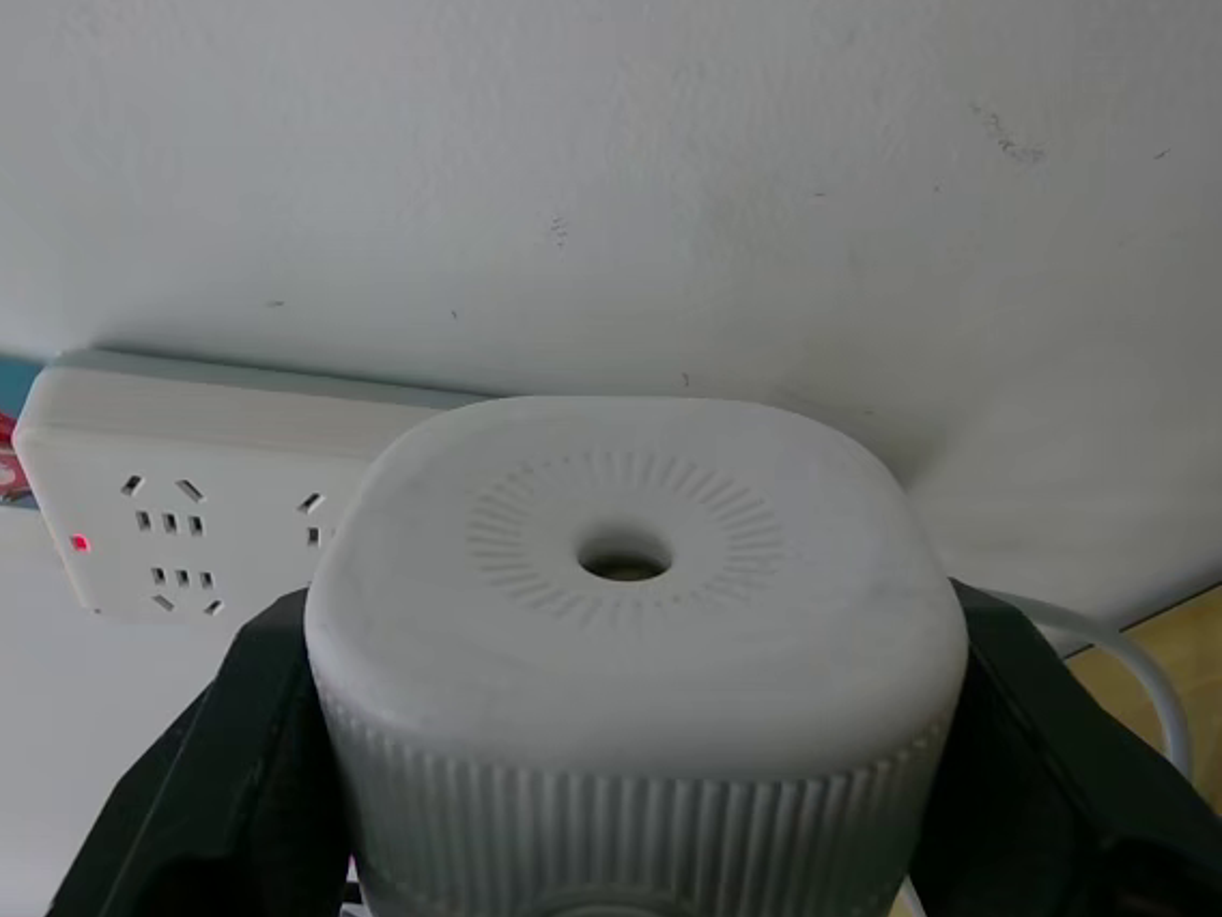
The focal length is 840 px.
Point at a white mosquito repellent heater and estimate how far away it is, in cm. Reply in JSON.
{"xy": [635, 644], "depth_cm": 6.4}
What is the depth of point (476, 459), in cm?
8.5
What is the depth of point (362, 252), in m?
0.16
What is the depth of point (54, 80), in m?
0.13
